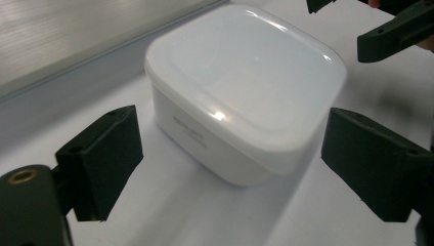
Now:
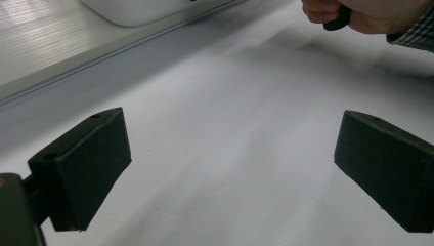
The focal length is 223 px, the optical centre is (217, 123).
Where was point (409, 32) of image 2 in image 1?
moved
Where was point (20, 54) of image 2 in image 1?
out of view
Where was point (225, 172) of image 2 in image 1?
[170, 198]
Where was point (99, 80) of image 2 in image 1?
[44, 104]
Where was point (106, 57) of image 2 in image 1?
[52, 78]
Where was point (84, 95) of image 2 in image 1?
[26, 122]
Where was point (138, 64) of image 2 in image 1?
[87, 84]
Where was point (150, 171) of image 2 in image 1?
hidden
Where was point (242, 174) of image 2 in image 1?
[186, 199]
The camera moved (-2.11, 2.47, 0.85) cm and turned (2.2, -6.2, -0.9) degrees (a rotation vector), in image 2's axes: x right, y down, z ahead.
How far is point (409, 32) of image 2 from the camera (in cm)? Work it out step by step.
Same point in image 1: it moved, so can't triangulate
Estimated depth ≈ 19.2 cm
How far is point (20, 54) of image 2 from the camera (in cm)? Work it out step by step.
Same point in image 1: out of view, so can't triangulate
Estimated depth ≈ 16.6 cm
